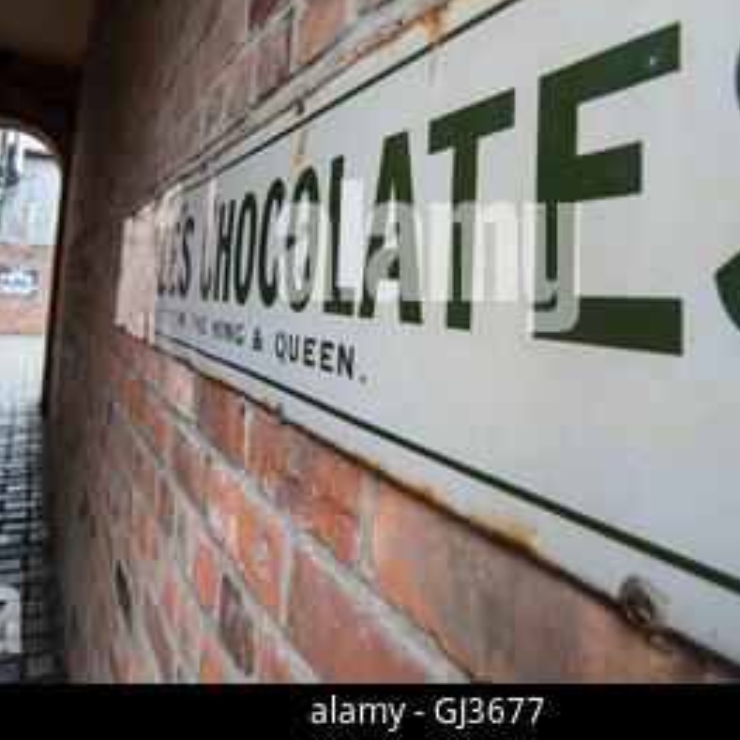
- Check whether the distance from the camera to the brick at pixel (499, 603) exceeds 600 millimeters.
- No.
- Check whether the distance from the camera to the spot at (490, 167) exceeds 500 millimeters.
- No.
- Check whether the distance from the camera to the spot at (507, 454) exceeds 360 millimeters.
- No.
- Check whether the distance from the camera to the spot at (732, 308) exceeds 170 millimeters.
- Yes.
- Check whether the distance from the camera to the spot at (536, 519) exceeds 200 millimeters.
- Yes.
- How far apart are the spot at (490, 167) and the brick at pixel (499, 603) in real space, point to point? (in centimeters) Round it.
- It comes to 16 centimeters.
